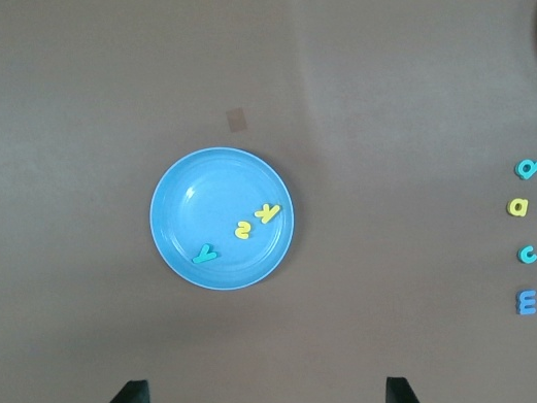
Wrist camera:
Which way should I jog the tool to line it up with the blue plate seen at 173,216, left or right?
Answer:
left
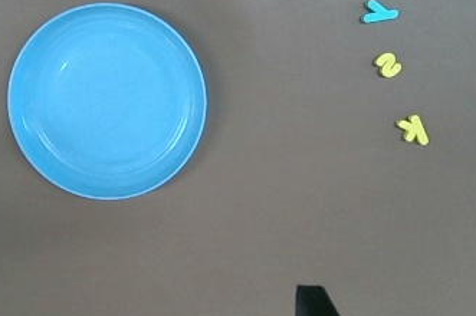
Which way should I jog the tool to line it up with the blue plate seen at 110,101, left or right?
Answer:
left
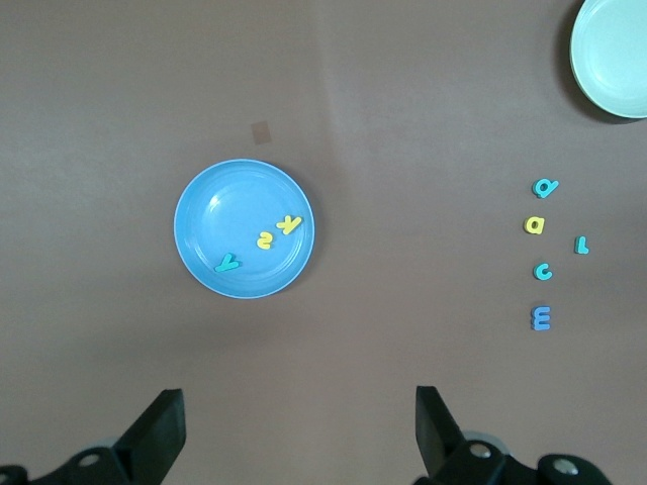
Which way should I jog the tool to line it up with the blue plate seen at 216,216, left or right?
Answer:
left
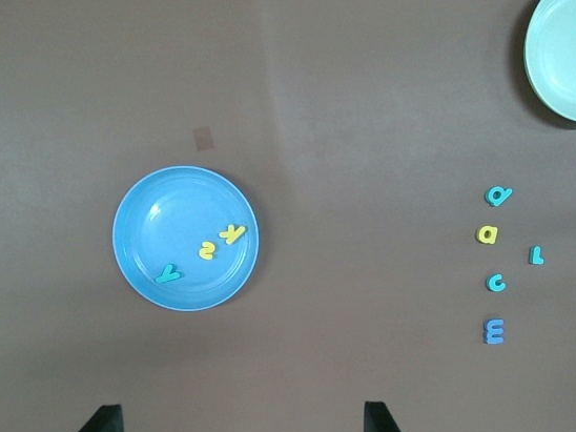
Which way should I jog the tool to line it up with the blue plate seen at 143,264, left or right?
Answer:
left
